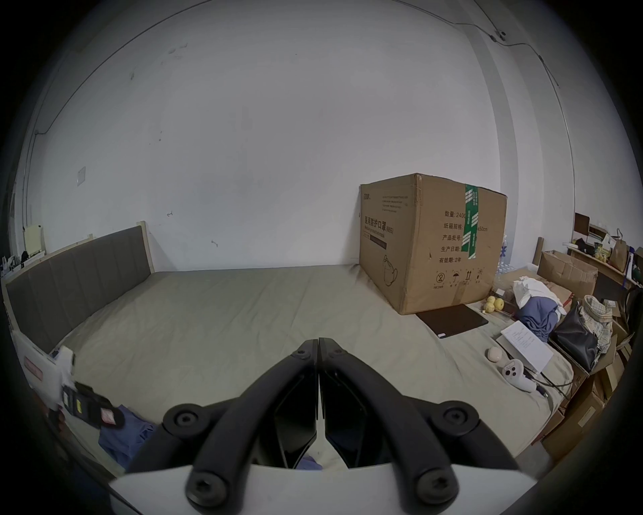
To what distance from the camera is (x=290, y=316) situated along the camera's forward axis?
0.652 meters

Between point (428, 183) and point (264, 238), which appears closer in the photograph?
point (428, 183)

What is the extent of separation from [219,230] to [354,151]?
0.956 metres

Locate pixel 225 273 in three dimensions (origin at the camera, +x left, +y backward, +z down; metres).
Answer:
(0.578, -1.048, 0.092)

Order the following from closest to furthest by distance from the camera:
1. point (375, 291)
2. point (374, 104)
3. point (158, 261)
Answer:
point (375, 291)
point (374, 104)
point (158, 261)

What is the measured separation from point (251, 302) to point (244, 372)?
0.363 metres

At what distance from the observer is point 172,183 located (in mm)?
933

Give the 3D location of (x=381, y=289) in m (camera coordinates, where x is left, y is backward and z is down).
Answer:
(-0.276, -0.836, 0.143)

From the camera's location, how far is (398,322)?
600 mm

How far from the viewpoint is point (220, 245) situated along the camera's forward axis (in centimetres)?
109.7

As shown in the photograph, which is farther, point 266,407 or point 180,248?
point 180,248

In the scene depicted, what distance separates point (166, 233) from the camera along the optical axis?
40.18 inches

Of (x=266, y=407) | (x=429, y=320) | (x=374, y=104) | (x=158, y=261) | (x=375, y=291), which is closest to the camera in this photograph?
(x=266, y=407)

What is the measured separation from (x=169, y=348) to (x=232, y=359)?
0.752ft

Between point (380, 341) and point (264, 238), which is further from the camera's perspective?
point (264, 238)

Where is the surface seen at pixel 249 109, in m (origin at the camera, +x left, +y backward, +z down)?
(0.437, -0.870, -0.897)

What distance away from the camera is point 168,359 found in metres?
0.381

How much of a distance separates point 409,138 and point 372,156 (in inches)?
12.43

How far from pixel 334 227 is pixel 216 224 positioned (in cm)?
73.7

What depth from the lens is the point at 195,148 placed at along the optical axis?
2.926 ft

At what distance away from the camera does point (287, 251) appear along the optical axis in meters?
1.159

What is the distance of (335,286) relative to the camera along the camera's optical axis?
2.913ft

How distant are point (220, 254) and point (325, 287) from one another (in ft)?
2.380
